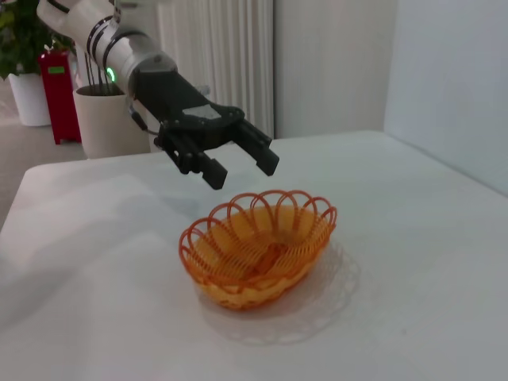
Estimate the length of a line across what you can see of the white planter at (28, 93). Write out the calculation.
Physical size ≈ 34.5 cm
Edge pixels: (24, 74), (37, 125)
Size in the image = √((37 − 24)² + (125 − 74)²) = 53 px
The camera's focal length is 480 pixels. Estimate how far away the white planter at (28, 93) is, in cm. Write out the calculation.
Depth = focal length × physical size ÷ size in the image = 480 × 34.5 ÷ 53 = 312.5 cm
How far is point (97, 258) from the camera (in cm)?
48.2
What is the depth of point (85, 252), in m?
0.494
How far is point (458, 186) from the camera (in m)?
0.628
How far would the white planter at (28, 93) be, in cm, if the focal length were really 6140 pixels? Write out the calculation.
Depth = focal length × physical size ÷ size in the image = 6140 × 34.5 ÷ 53 = 3996.8 cm
